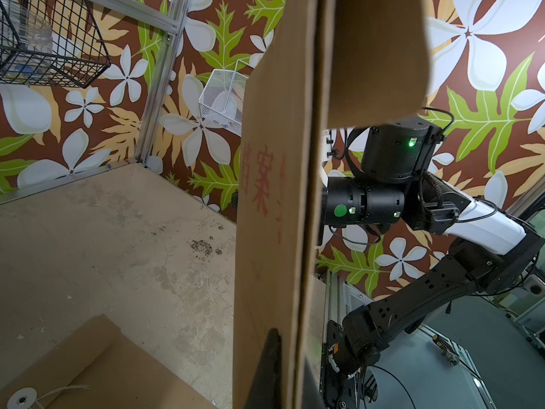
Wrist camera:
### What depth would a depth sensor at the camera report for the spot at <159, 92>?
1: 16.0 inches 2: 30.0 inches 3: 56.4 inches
2

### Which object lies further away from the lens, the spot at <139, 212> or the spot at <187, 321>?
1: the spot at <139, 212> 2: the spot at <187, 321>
1

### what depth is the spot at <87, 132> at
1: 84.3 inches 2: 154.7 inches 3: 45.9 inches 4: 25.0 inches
4

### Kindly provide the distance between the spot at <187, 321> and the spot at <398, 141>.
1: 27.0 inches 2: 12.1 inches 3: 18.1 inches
3

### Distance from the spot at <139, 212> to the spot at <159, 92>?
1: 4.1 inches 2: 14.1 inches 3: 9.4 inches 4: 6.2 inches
2

